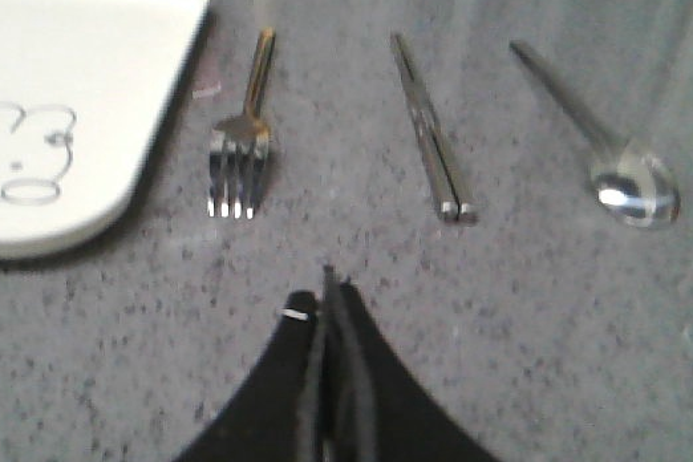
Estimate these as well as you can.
A robot computes the horizontal offset from the spoon at 632,182 to the thin shiny metal utensil at 453,201 in image pixels, with x increasing rightward. Is that offset negative or positive? Format: JSON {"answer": "negative"}
In a mirrored, selfie-style preview of this shot, which way from the spoon at 632,182 is the thin shiny metal utensil at 453,201: left or right? Format: JSON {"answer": "right"}
